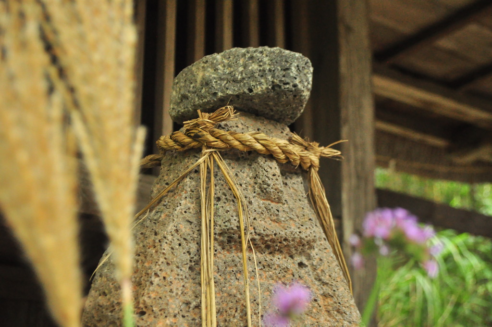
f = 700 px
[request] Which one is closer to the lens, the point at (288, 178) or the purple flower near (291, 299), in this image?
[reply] The purple flower near (291, 299)
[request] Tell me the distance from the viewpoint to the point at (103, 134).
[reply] 52.2 centimeters
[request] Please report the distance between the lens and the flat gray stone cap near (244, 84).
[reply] 87.1 centimeters
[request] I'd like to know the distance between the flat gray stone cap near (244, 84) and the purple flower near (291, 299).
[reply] 26.7 centimeters
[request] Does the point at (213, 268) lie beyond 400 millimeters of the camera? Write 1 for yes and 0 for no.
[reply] 1
